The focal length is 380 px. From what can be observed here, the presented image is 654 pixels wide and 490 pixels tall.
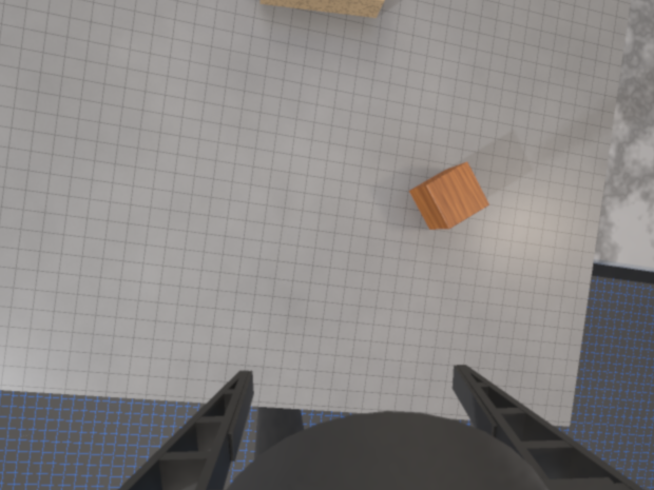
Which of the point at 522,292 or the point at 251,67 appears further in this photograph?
the point at 522,292

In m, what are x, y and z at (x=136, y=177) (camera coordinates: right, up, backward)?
(-0.114, 0.040, -0.228)

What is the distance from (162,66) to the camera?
0.228 meters

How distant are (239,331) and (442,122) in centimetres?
19.1

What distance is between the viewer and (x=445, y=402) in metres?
0.261

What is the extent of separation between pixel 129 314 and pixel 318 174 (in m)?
0.144

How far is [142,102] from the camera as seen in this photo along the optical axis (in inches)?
8.93

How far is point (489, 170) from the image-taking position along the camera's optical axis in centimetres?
26.0

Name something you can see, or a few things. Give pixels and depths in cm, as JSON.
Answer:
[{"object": "cube", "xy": [449, 197], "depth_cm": 22.5}]

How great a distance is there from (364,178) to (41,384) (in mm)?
230

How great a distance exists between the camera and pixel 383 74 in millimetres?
247

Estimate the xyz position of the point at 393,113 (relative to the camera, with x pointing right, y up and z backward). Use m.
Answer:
(0.044, 0.087, -0.249)

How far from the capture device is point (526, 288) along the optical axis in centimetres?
26.7

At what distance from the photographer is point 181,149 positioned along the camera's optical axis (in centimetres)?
23.1

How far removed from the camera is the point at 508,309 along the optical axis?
265 mm

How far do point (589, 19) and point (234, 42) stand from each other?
0.247 meters
